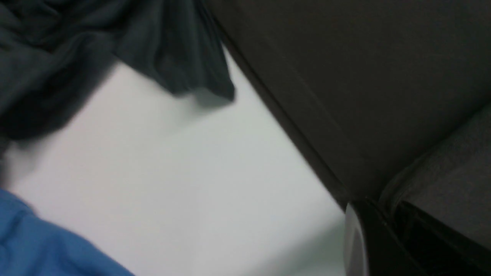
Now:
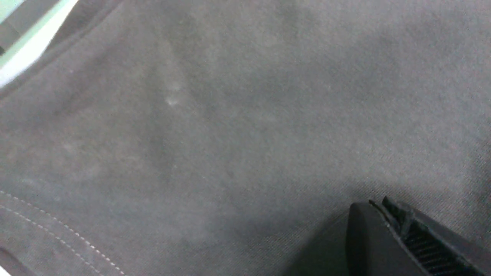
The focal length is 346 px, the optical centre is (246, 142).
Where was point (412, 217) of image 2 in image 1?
on the gripper
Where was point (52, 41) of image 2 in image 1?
out of view
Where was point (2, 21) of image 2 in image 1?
out of view
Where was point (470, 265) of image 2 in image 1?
on the gripper
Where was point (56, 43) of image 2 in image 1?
out of view
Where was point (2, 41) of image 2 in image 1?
out of view
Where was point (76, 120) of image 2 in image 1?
out of view
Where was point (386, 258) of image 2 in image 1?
on the gripper
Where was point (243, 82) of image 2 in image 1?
out of view
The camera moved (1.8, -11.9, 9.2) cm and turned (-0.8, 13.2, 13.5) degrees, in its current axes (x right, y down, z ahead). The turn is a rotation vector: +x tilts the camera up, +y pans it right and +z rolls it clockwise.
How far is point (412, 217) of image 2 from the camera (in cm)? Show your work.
Same point in image 1: it moves with the camera, so can't triangulate
Estimated depth ≈ 10.4 cm
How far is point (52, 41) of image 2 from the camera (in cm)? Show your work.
Same point in image 1: out of view, so can't triangulate
Estimated depth ≈ 14.8 cm
